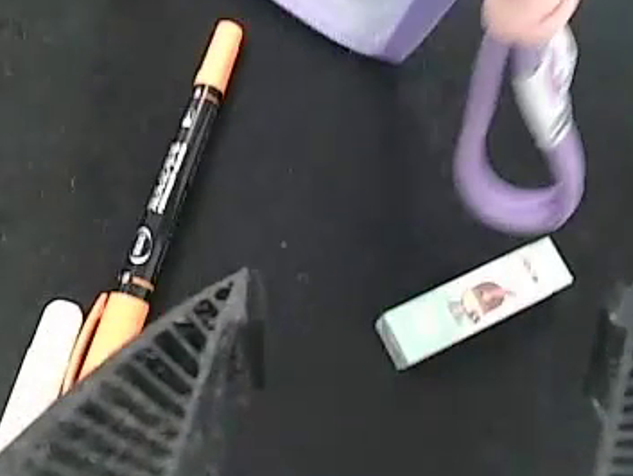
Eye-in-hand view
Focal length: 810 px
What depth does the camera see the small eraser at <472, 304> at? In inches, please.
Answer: 9.8 inches
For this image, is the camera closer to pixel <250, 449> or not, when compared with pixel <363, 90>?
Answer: Yes
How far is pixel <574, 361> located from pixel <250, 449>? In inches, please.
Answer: 4.1 inches
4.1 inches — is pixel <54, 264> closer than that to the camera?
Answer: No
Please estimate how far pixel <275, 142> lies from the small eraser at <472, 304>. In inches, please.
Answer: 3.2 inches
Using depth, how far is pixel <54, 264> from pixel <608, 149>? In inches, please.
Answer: 7.3 inches
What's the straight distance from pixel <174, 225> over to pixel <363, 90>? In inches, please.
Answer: 3.1 inches
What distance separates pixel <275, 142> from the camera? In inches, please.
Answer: 10.3 inches
